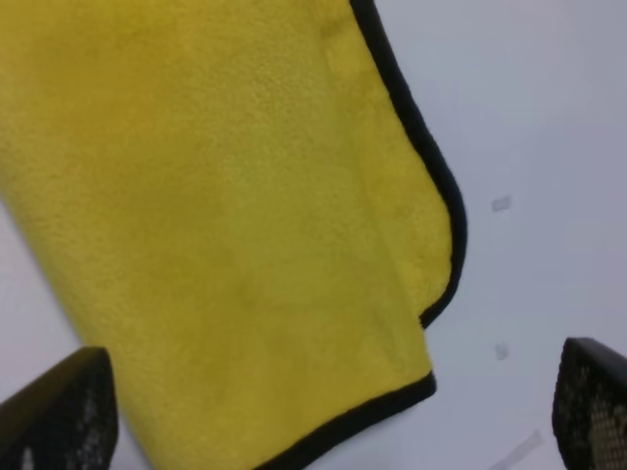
Between the point at 351,353 and the point at 70,147, the more distant from the lens is the point at 351,353.
The z-distance from the camera to the point at 498,17 is 258 millimetres.
In this image, the depth of the point at 519,144 is roughly 266 millimetres.
Measured from the camera, the towel at 225,215 is 218 millimetres away.
